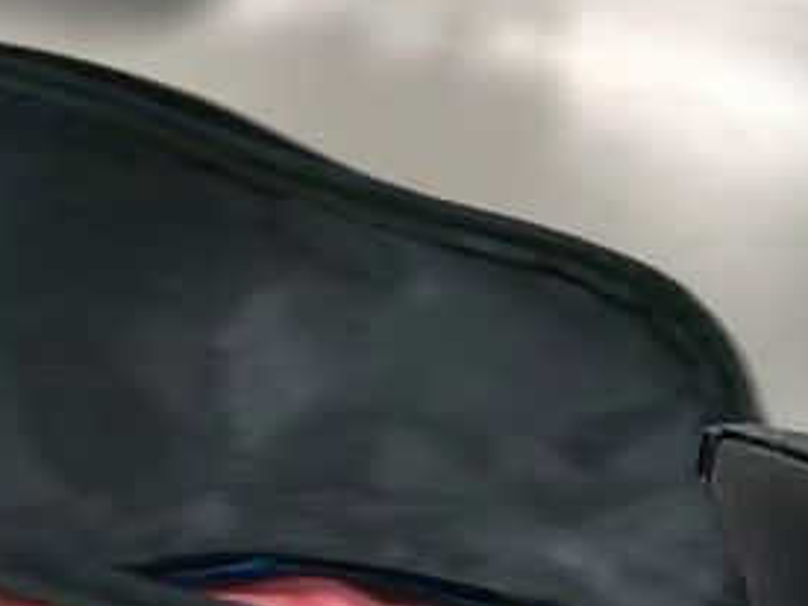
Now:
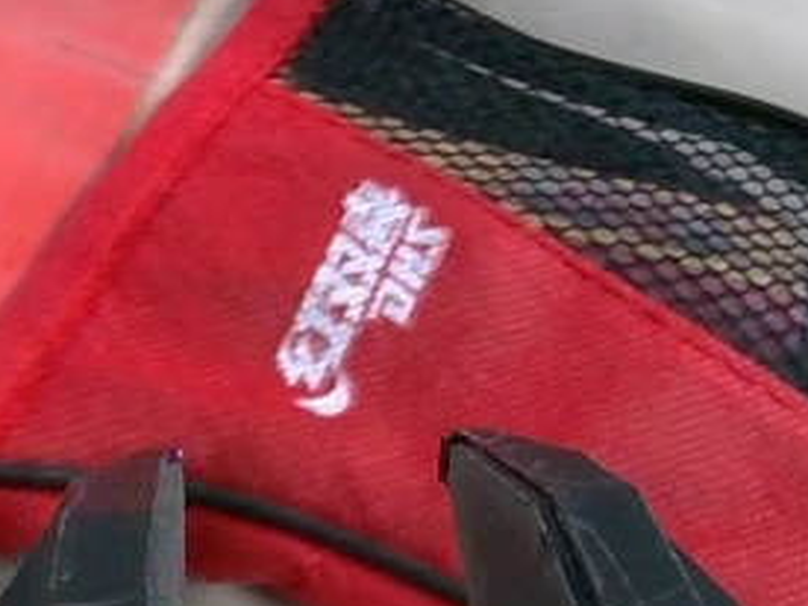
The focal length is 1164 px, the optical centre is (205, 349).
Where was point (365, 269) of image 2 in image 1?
moved
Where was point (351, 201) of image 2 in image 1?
moved
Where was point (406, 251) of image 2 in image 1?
moved
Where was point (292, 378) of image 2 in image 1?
moved
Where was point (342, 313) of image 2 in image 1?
moved
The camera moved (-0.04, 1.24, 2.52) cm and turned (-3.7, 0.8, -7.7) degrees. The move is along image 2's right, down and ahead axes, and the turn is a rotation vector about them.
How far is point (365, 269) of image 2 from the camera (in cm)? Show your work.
Match in image 1: it moved, so can't triangulate
Estimated depth ~ 15.4 cm
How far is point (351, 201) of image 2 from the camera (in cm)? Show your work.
Match in image 1: it moved, so can't triangulate
Estimated depth ~ 16.0 cm
